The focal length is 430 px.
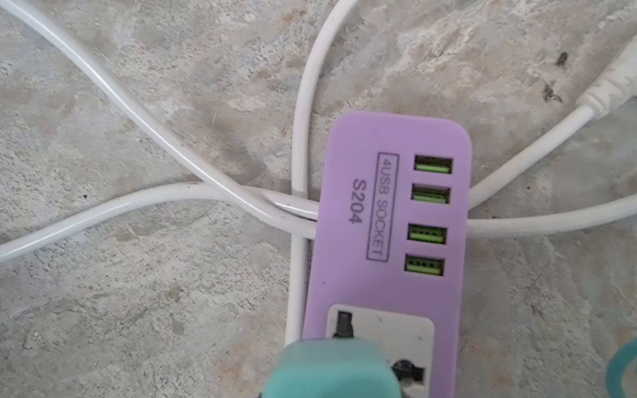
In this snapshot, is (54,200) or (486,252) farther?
(54,200)

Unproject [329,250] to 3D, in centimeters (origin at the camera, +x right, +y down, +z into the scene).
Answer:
(0.4, 1.6, 14.0)

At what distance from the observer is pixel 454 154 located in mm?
140

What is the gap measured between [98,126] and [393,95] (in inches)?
5.54

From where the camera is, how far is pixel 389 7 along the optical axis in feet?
0.679

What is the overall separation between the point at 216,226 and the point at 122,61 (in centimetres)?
9.5

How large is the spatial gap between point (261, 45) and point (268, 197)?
0.076 meters

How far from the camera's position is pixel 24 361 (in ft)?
0.613

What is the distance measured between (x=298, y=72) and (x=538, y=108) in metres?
0.112

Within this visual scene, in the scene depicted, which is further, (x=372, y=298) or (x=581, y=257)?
(x=581, y=257)

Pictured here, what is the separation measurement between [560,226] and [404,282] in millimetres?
82

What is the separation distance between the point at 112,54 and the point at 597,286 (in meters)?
0.243

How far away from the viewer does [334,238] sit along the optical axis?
0.460ft

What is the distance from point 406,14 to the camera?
0.673 feet

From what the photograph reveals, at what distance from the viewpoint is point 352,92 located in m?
0.199

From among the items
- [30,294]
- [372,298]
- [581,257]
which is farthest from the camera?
[30,294]

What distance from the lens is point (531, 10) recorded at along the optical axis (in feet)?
0.652

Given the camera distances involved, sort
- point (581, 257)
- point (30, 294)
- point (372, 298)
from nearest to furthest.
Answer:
1. point (372, 298)
2. point (581, 257)
3. point (30, 294)

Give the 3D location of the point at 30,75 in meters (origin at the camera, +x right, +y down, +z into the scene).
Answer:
(-0.144, -0.058, 0.219)

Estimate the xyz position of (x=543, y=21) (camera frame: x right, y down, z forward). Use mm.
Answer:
(108, -79, 197)

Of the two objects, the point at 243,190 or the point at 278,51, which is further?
the point at 278,51

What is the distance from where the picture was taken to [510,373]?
0.543ft

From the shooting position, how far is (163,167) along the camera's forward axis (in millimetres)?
200
